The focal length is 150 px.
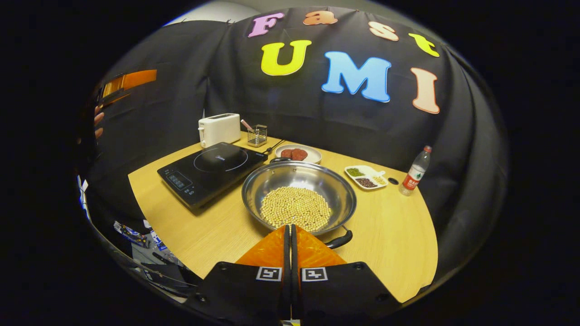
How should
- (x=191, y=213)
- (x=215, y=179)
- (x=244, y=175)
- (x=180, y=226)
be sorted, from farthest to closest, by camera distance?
1. (x=244, y=175)
2. (x=215, y=179)
3. (x=191, y=213)
4. (x=180, y=226)

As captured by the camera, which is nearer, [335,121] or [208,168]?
[208,168]

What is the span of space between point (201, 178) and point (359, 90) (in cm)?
79.8

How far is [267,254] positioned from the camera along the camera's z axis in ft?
0.286

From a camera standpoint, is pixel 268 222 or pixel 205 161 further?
pixel 205 161

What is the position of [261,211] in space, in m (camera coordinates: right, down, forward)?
(-0.069, 0.120, 0.320)

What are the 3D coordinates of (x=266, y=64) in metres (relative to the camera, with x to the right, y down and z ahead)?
(-0.156, -0.723, 0.682)

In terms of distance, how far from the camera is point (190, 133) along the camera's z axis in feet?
3.151

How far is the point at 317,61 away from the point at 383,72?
0.363 meters

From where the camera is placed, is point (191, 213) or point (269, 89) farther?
point (269, 89)

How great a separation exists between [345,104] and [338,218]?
638mm

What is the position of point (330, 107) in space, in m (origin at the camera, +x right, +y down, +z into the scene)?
(0.211, -0.360, 0.695)

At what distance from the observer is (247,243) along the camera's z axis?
24.6 cm

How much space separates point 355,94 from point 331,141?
33.2 cm

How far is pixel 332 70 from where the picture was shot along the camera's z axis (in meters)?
0.585

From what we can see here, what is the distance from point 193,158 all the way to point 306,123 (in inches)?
24.45

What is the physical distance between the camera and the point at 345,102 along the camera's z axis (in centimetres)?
64.8

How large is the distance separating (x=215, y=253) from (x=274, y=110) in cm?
85.9

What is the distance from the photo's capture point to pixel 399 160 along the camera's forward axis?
635 mm

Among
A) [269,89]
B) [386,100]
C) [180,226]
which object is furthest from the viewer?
[269,89]

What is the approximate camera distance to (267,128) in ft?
2.981

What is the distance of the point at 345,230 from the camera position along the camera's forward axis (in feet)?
0.981

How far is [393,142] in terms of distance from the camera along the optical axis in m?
0.618
